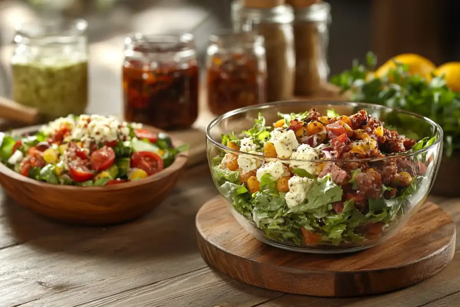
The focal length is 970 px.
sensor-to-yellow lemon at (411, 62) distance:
1358 mm
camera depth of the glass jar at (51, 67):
1330 mm
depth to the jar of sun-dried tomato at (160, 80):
1286 mm
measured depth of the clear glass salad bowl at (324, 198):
923 mm
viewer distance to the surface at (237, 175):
973 mm
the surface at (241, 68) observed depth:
1331 mm
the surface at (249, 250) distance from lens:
1000 mm
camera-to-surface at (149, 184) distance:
1073 mm
